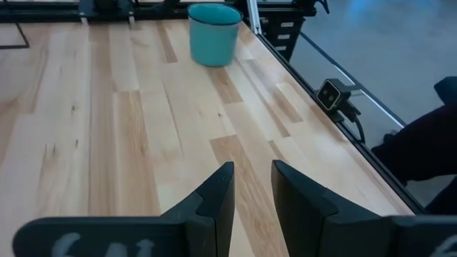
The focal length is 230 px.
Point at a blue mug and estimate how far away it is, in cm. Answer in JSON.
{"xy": [221, 39], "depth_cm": 44.9}
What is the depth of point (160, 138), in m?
0.345
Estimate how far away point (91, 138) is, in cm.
33.0
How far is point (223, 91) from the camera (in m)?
0.445
